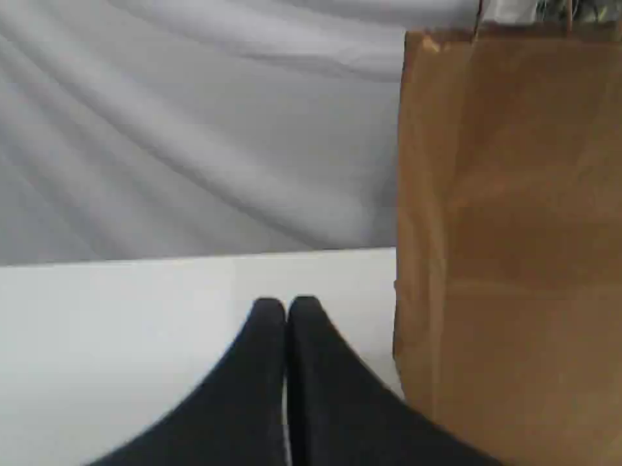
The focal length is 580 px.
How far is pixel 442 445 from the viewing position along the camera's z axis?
2.69 inches

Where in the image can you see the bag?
(545, 226)

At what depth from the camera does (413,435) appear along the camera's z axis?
70 mm

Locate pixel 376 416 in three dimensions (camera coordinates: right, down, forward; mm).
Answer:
(8, 23, 76)

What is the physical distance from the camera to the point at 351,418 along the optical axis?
7.4cm

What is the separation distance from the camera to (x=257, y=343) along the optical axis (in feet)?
0.316

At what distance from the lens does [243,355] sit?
0.303 ft

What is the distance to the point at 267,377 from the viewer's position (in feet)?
0.283

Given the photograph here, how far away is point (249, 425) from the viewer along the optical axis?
0.235 ft

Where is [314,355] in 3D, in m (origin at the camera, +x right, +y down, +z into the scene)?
(0.001, 0.019, 0.093)

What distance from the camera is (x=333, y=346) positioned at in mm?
97
